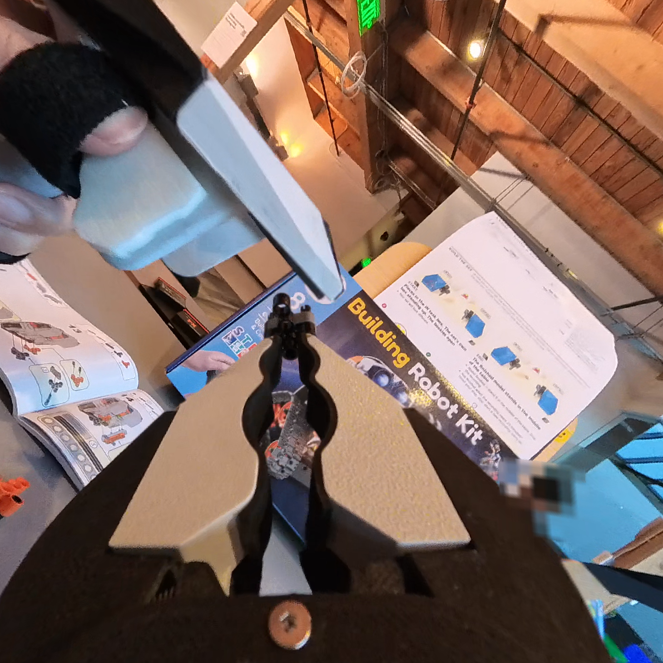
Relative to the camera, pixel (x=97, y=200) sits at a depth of 11 cm.
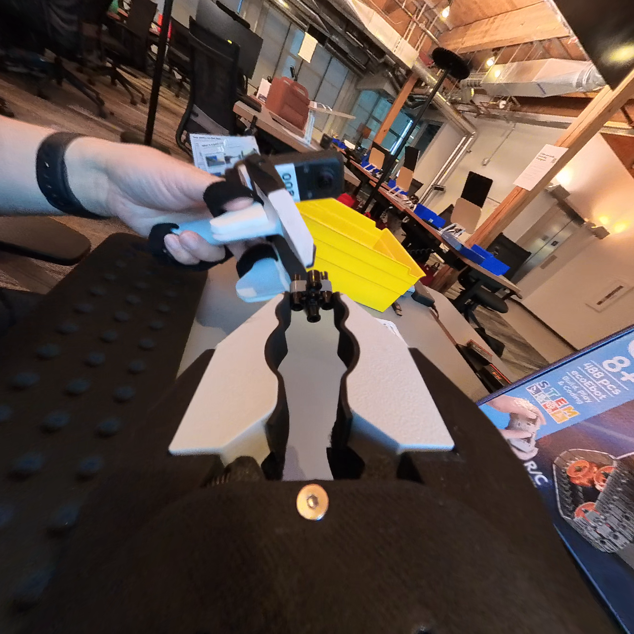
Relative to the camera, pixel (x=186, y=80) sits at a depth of 463 cm.
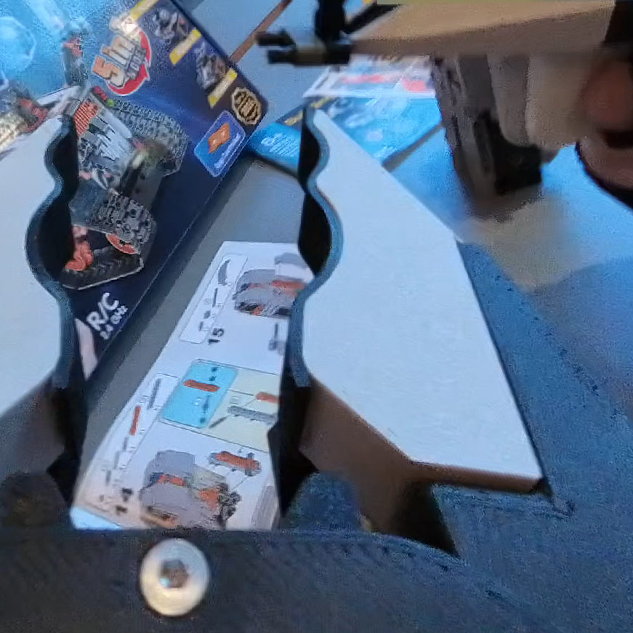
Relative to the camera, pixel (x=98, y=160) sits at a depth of 33 cm.
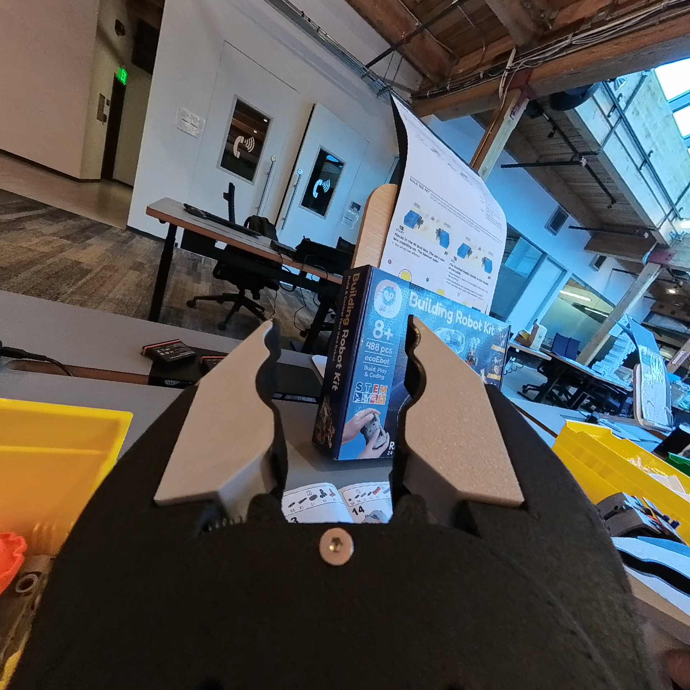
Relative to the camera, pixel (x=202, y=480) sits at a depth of 6 cm.
